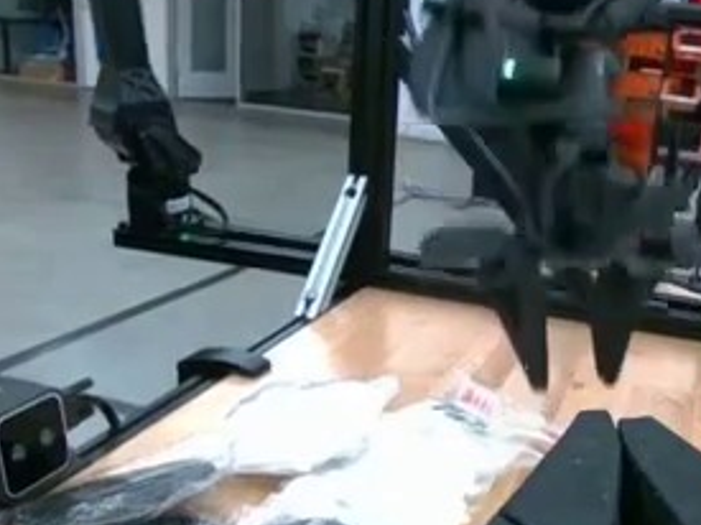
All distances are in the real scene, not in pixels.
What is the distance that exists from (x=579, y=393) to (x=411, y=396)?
0.420ft

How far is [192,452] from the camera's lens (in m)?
0.499

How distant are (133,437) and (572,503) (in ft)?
1.595

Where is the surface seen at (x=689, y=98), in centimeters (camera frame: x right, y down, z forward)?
(105.6, -52.1, 246.7)

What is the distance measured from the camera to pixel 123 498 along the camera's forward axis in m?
0.436

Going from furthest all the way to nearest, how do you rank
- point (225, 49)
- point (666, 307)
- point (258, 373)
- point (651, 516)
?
point (225, 49)
point (666, 307)
point (258, 373)
point (651, 516)

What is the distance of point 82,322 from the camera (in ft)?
10.439

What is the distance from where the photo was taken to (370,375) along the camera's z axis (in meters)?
0.623

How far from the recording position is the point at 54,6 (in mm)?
5221

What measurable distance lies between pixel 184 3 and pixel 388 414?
4.790m

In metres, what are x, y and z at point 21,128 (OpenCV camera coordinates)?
(-1.889, -0.781, 5.443)

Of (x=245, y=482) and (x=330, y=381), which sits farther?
(x=330, y=381)

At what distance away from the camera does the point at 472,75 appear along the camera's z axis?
0.449m

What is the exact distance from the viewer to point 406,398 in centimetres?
58.6

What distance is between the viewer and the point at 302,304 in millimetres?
766

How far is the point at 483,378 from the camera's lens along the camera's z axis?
62.6 cm

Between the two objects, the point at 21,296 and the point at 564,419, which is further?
the point at 21,296

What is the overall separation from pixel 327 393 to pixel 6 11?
17.372 ft

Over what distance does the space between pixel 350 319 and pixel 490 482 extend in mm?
309

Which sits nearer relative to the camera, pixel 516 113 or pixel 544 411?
pixel 516 113

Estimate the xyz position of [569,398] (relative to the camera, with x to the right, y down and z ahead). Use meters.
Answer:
(0.161, 0.101, 0.591)

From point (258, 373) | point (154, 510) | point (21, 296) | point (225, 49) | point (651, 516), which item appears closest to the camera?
point (651, 516)

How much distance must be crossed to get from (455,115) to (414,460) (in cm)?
19.4
